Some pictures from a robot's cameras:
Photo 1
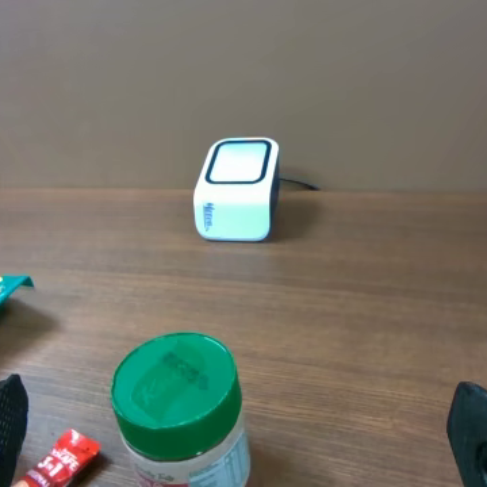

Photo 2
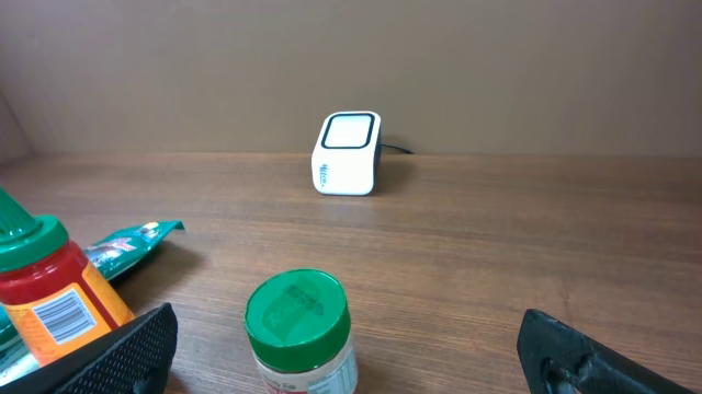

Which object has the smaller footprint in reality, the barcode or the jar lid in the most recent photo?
the barcode
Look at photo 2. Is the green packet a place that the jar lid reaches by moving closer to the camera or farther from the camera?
farther
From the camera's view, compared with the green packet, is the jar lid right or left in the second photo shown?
right
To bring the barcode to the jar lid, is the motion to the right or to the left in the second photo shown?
right
